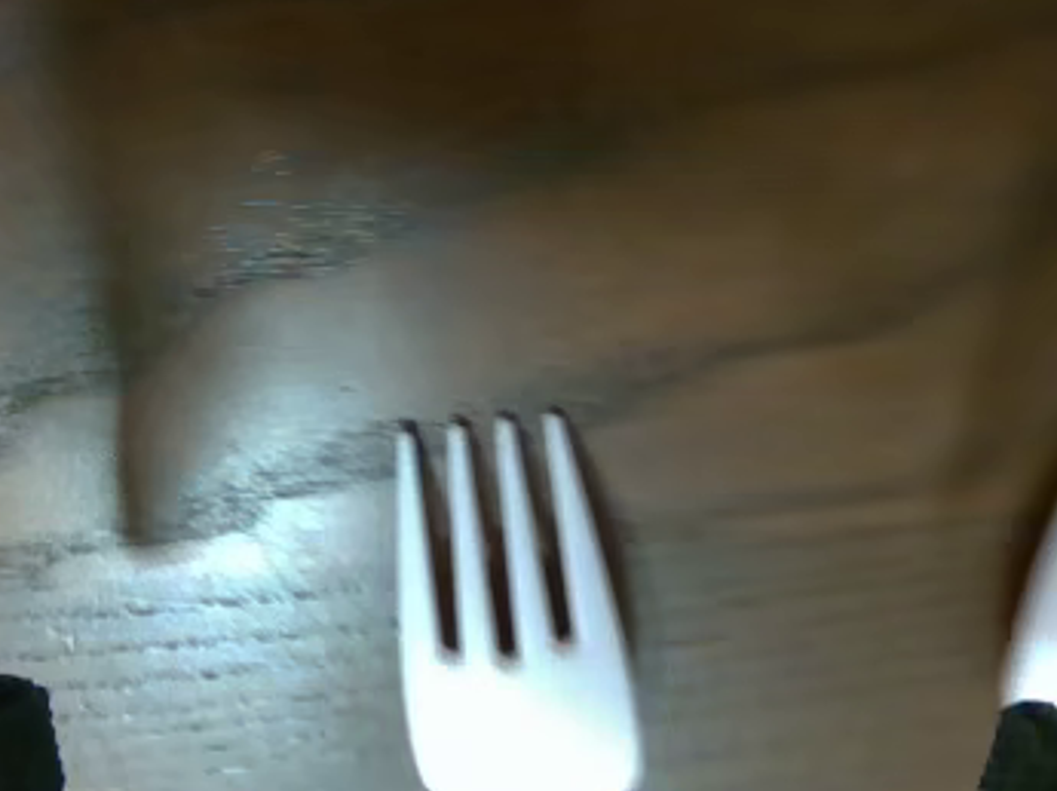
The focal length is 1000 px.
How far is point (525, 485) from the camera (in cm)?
10.8
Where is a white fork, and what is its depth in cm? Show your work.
Pixel: (525, 718)
Opposite edges: (405, 707), (627, 679)
Size in the image = sqrt((627 - 405)^2 + (707 - 679)^2) = 224 px
Actual size ≈ 2.6 cm
Depth = focal length * actual size / size in the image = 1000 * 2.6 / 224 = 11.6 cm
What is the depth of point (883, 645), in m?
0.12
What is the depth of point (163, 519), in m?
0.11
